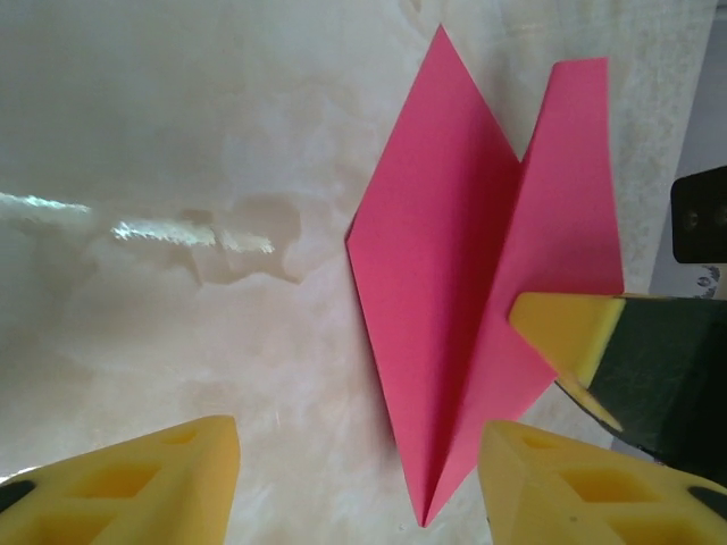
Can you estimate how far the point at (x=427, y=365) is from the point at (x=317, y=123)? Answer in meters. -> 0.109 meters.
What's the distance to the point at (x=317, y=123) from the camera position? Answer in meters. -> 0.142 meters.
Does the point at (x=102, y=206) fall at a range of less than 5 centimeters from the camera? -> No.
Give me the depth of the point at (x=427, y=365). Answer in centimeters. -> 19.1 centimeters.
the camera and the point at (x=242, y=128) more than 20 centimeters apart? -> No.
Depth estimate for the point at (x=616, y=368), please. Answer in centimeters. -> 14.8 centimeters.
